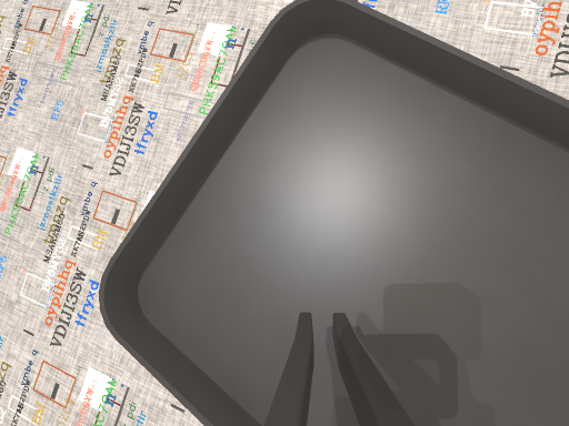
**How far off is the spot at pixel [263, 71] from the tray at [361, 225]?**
The segment joining the tray at [361, 225] and the spot at pixel [263, 71] has a length of 5 in.

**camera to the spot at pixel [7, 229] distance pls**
Looking through the camera, the spot at pixel [7, 229] is about 12 in away.

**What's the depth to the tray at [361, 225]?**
The camera sees the tray at [361, 225] at a depth of 9 in.

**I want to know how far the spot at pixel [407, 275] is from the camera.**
Looking through the camera, the spot at pixel [407, 275] is about 9 in away.

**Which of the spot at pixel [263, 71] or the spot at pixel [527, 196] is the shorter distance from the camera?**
In the depth comparison of the spot at pixel [263, 71] and the spot at pixel [527, 196], the closer one is the spot at pixel [527, 196].

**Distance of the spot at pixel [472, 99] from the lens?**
From where the picture was taken, the spot at pixel [472, 99] is about 9 in away.

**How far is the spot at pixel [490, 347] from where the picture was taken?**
Relative to the camera, the spot at pixel [490, 347] sits at a depth of 8 in.

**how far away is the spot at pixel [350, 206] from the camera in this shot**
In this image, the depth of the spot at pixel [350, 206] is roughly 9 in.

